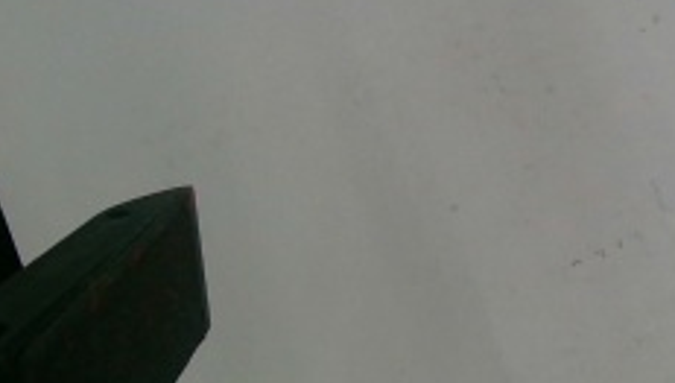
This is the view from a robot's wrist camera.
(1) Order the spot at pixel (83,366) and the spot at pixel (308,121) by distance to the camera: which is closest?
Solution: The spot at pixel (83,366)
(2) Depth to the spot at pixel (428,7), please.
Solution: Approximately 26.3 cm
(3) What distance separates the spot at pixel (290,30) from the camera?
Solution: Approximately 26.6 cm
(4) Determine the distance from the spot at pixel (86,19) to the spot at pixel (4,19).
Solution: Approximately 3.0 cm
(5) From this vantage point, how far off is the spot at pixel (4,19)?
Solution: Approximately 27.1 cm
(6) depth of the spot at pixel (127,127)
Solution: Approximately 26.9 cm
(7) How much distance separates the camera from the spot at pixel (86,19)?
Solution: Approximately 26.9 cm
